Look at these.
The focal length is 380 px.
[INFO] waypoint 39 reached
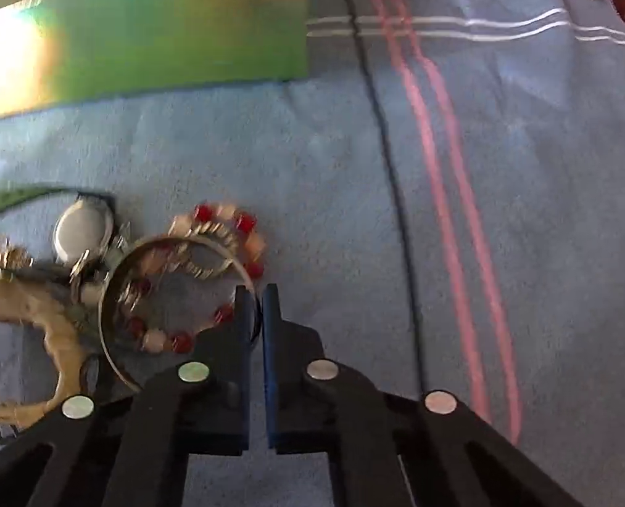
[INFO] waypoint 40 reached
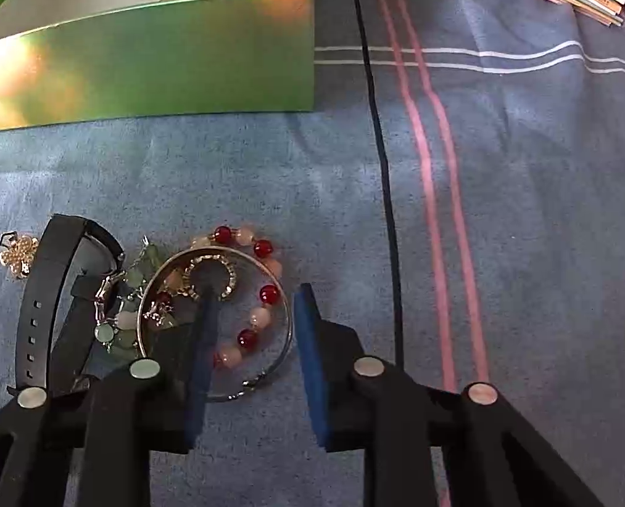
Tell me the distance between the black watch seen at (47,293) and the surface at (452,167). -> ~185 mm
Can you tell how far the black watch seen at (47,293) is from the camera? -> 112 mm.
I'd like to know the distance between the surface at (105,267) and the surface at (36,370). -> It comes to 55 mm.
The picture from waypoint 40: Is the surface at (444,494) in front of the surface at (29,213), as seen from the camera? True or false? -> True.
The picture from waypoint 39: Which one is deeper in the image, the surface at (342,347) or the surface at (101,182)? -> The surface at (101,182) is more distant.
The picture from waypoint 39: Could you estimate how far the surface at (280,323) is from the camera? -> 101 mm.
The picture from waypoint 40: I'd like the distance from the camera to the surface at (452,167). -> Looks like 176 mm.
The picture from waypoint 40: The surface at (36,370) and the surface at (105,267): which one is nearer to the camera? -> Closer: the surface at (36,370)
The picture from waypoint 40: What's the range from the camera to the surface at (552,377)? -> Approximately 139 mm.
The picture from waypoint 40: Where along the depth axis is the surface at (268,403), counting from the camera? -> Approximately 138 mm.
